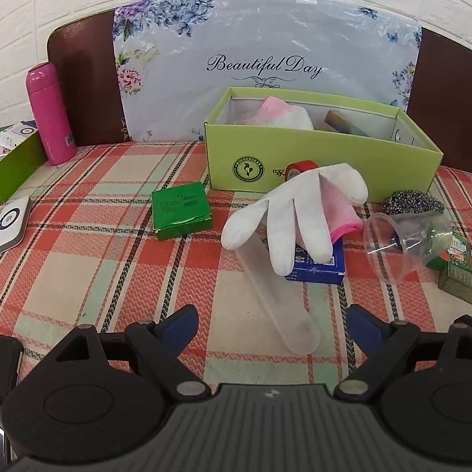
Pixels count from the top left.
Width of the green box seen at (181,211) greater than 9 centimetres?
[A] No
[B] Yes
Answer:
[A] No
